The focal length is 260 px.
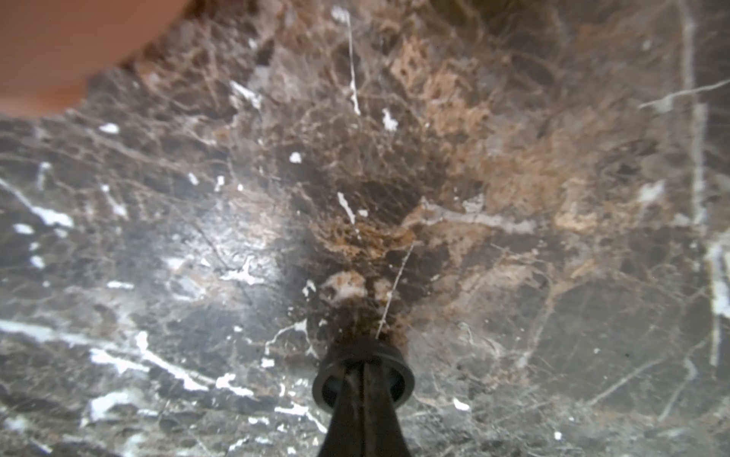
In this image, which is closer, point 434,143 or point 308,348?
point 434,143

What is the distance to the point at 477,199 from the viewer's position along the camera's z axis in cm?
8.4

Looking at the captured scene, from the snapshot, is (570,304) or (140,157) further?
(570,304)

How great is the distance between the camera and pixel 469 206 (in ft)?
0.28

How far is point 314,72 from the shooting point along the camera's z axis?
70 mm

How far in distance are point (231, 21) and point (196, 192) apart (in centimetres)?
4.5

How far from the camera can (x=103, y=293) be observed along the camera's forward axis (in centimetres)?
8.7

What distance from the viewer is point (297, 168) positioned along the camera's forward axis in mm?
77

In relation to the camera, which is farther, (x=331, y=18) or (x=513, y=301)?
(x=513, y=301)

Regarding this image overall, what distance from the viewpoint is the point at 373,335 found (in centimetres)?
9.9

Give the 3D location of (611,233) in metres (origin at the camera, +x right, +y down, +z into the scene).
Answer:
(0.089, 0.002, 0.091)

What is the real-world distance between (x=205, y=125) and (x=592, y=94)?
11.4 centimetres

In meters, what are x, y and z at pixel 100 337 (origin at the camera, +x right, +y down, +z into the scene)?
(-0.095, 0.037, 0.092)

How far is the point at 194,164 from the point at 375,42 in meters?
0.06

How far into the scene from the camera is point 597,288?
3.86 inches

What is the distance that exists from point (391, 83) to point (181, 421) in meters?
0.15

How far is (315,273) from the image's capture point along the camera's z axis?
0.09 metres
